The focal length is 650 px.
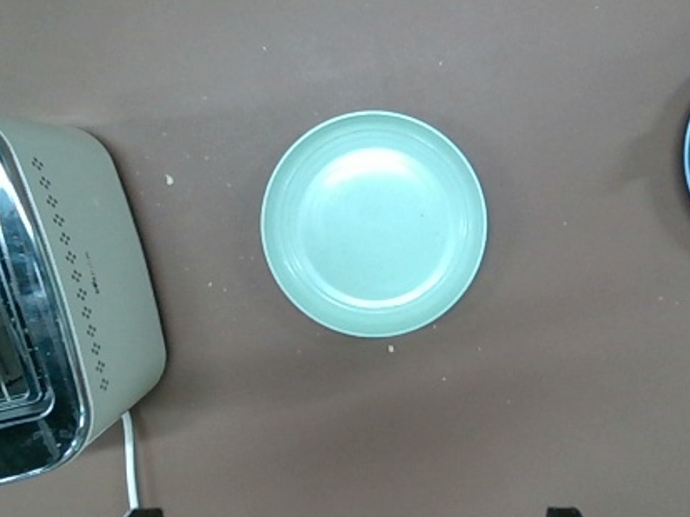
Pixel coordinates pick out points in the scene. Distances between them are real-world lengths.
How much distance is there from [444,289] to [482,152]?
128 mm

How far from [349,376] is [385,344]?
0.046 meters

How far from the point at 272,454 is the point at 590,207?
379 mm

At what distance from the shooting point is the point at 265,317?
0.607 meters

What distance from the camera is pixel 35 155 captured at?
1.501 feet

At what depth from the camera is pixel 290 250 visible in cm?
58.6

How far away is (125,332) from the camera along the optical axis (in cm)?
52.2

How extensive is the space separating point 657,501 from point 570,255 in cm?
26.2

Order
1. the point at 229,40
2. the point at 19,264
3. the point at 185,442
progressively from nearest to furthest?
1. the point at 19,264
2. the point at 229,40
3. the point at 185,442

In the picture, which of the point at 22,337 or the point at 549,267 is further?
the point at 549,267

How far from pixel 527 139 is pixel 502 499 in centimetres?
34.5

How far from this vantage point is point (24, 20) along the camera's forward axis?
1.934 feet

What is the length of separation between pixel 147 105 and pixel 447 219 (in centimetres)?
28.5

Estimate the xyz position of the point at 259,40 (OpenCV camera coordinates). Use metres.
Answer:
(-0.074, -0.190, 0.579)

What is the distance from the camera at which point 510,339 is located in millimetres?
595

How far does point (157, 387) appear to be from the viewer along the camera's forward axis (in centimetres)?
62.1

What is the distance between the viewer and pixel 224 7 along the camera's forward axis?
578 mm

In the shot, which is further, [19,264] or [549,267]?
[549,267]

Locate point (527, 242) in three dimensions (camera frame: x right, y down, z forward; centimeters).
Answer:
(16.9, -1.4, 58.4)

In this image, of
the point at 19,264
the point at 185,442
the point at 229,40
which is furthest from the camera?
the point at 185,442

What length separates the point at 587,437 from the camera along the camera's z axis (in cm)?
60.1

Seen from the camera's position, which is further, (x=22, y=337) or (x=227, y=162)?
(x=227, y=162)

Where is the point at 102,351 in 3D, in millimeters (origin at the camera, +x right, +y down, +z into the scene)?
(-173, 67, 477)
